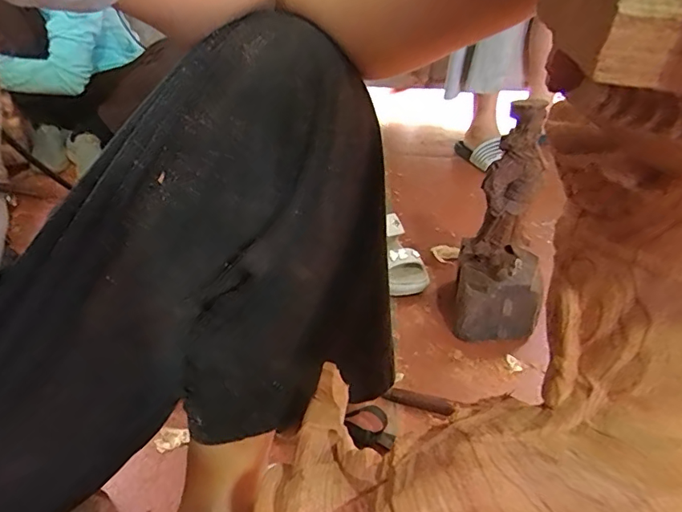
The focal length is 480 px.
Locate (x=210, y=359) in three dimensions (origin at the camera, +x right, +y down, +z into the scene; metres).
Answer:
(-0.083, 0.066, 0.307)

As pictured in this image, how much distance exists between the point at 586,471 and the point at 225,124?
0.708ft

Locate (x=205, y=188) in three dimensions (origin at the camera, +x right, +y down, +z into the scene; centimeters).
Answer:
(-7.3, -3.6, 25.9)

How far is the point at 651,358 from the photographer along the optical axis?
141 mm

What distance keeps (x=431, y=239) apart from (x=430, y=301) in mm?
272

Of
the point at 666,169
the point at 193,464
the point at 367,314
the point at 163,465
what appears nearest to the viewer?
the point at 666,169

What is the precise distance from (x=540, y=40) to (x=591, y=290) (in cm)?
128.4

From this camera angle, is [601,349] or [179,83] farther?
[179,83]

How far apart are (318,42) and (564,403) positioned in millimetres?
206

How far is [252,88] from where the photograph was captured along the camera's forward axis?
0.806 ft

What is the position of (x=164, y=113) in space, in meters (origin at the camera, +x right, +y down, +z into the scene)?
(-0.094, -0.076, 0.256)

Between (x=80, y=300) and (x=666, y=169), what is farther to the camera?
(x=80, y=300)

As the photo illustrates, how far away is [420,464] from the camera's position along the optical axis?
17.9 centimetres

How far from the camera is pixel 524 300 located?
2.417 ft

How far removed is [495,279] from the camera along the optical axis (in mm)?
746

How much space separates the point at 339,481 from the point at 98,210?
0.177 m

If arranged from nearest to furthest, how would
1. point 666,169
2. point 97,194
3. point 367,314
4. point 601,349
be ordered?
point 666,169 < point 601,349 < point 97,194 < point 367,314

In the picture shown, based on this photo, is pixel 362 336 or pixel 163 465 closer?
pixel 362 336

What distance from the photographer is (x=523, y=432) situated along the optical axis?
16.6cm

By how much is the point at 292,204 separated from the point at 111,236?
0.095m

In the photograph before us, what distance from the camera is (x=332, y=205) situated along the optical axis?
28.6 cm

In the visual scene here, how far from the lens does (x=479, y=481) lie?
0.164m

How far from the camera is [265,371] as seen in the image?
32.4 cm
